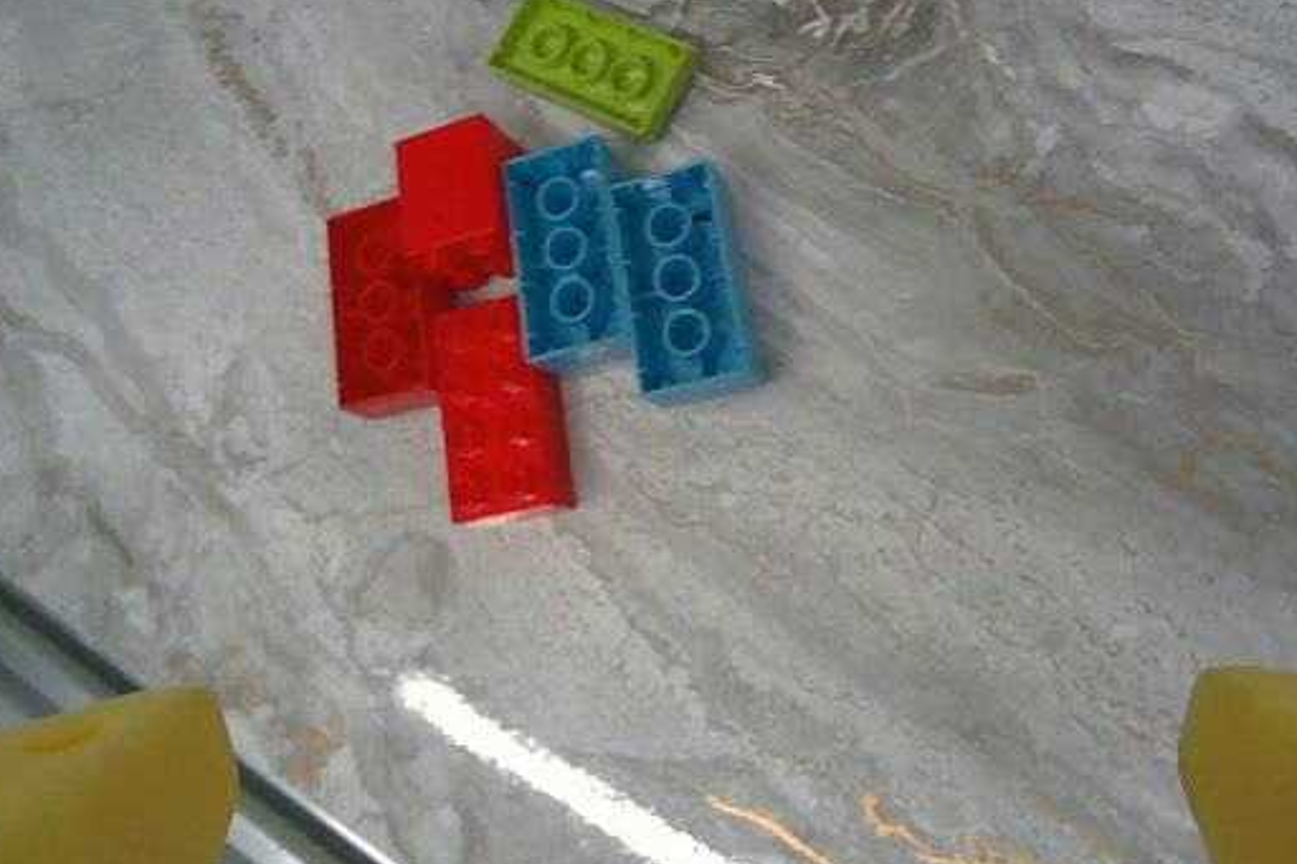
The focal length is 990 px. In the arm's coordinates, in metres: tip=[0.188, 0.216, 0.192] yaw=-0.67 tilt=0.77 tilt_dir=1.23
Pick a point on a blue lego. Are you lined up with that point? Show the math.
Blue lego: at (682, 279)
Spot straight below the gripper: (909, 660)
Error right in the picture ≈ -0.054 m
Error up in the picture ≈ 0.105 m
Picture right, in the arm's axes = (cos(yaw), sin(yaw)) = (cos(-0.67), sin(-0.67)) = (0.784, -0.621)
Picture up, in the arm's axes = (-sin(yaw), cos(yaw)) = (0.621, 0.784)
Move = error right * picture right + error up * picture up = -0.054 * (0.784, -0.621) + 0.105 * (0.621, 0.784) = (0.023, 0.116) m
Target = tip + move = (0.188, 0.216) + (0.023, 0.116) = (0.211, 0.332) m
Length of the move = sqrt(0.023^2 + 0.116^2) = 0.118 m
Lined up (within 0.02 m)? 0.118 >= 0.02, so no
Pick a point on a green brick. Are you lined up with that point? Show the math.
Green brick: at (594, 59)
Spot straight below the gripper: (909, 660)
Error right in the picture ≈ -0.084 m
Error up in the picture ≈ 0.185 m
Picture right, in the arm's axes = (cos(yaw), sin(yaw)) = (cos(-0.67), sin(-0.67)) = (0.784, -0.621)
Picture up, in the arm's axes = (-sin(yaw), cos(yaw)) = (0.621, 0.784)
Move = error right * picture right + error up * picture up = -0.084 * (0.784, -0.621) + 0.185 * (0.621, 0.784) = (0.049, 0.197) m
Target = tip + move = (0.188, 0.216) + (0.049, 0.197) = (0.237, 0.413) m
Length of the move = sqrt(0.049^2 + 0.197^2) = 0.203 m
Lined up (within 0.02 m)? 0.203 >= 0.02, so no
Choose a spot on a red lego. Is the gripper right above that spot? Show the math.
Red lego: at (497, 401)
Spot straight below the gripper: (909, 660)
Error right in the picture ≈ -0.110 m
Error up in the picture ≈ 0.073 m
Picture right, in the arm's axes = (cos(yaw), sin(yaw)) = (cos(-0.67), sin(-0.67)) = (0.784, -0.621)
Picture up, in the arm's axes = (-sin(yaw), cos(yaw)) = (0.621, 0.784)
Move = error right * picture right + error up * picture up = -0.110 * (0.784, -0.621) + 0.073 * (0.621, 0.784) = (-0.041, 0.126) m
Target = tip + move = (0.188, 0.216) + (-0.041, 0.126) = (0.147, 0.342) m
Length of the move = sqrt((-0.041)^2 + 0.126^2) = 0.133 m
Lined up (within 0.02 m)? 0.133 >= 0.02, so no
